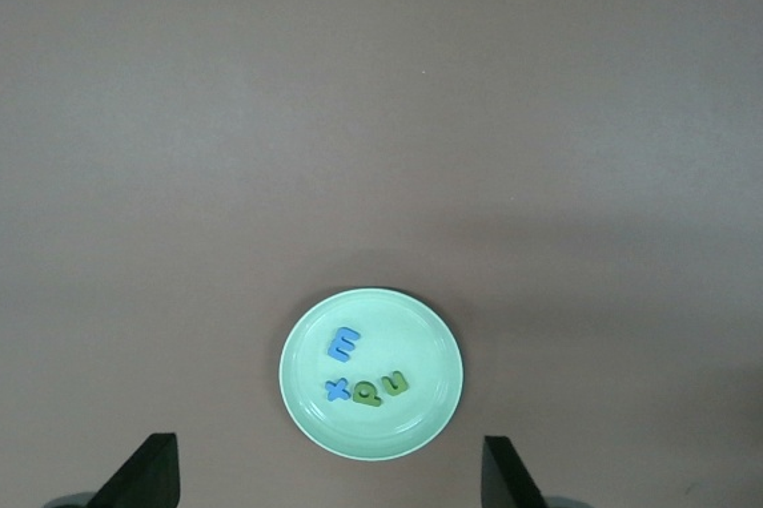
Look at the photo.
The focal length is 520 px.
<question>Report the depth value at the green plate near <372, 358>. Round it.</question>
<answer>58 centimetres.</answer>
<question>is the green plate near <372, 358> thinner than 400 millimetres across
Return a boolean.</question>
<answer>True</answer>
